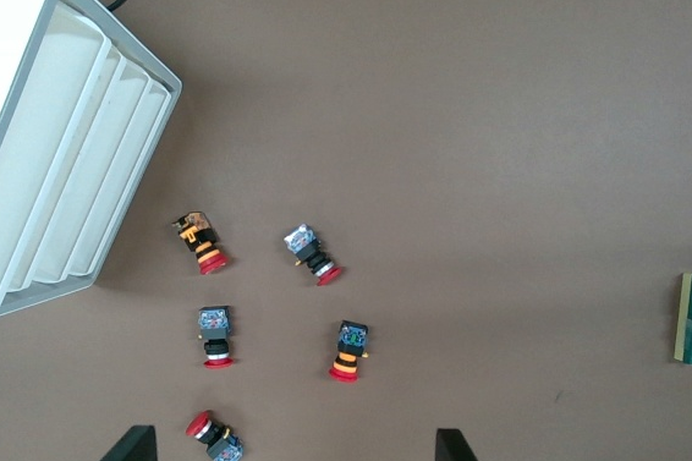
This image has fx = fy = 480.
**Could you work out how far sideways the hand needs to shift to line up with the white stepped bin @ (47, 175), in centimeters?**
22 left

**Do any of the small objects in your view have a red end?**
Yes, they do.

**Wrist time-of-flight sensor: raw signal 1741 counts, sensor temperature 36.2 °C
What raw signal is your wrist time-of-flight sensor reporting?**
1741 counts

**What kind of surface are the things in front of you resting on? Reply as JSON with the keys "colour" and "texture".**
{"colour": "brownish grey", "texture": "smooth"}

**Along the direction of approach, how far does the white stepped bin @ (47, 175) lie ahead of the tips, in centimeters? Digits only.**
24

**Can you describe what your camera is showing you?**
Five small objects with dark bodies and red ends lie on a plain brownish-grey surface, with a white ridged container at the upper left and dark gripper tips at the bottom edge.

